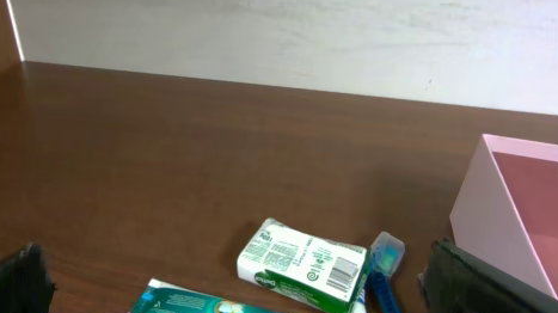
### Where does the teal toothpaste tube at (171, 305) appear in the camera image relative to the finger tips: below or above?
below

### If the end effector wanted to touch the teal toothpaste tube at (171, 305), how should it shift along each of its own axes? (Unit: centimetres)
left by 4.7 / down by 15.8 / forward by 11.6

